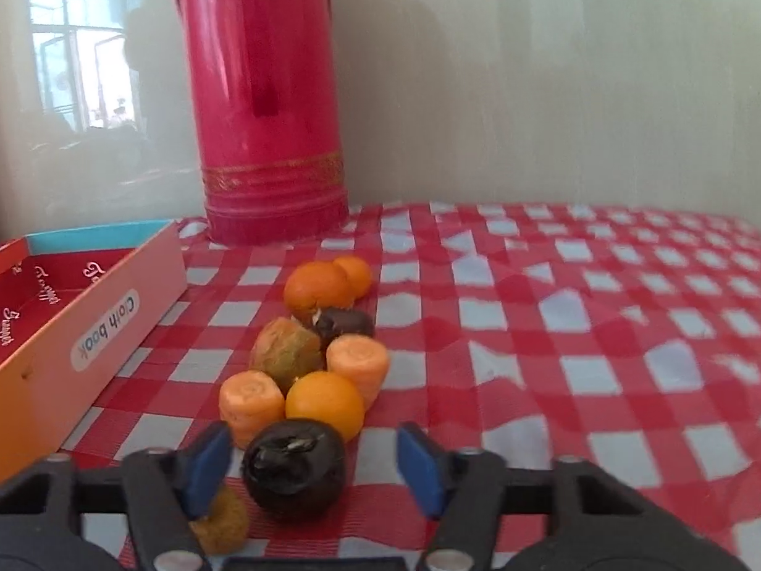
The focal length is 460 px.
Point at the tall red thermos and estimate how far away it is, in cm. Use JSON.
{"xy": [265, 89], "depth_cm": 35.1}
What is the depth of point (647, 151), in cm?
45.0
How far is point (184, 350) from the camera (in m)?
0.280
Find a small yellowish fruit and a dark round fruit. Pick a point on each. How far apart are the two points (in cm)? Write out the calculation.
Small yellowish fruit: at (222, 524), depth ≈ 14.1 cm
Dark round fruit: at (294, 469), depth ≈ 14.9 cm
Difference in the image plane ≈ 3.0 cm
Depth difference = 14.9 - 14.1 = 0.8 cm
Total distance = sqrt(difference in the image plane^2 + depth difference^2) = sqrt(3.0^2 + 0.8^2) = 3.1 cm
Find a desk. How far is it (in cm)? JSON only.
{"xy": [605, 336], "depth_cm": 24.2}
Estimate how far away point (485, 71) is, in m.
0.455
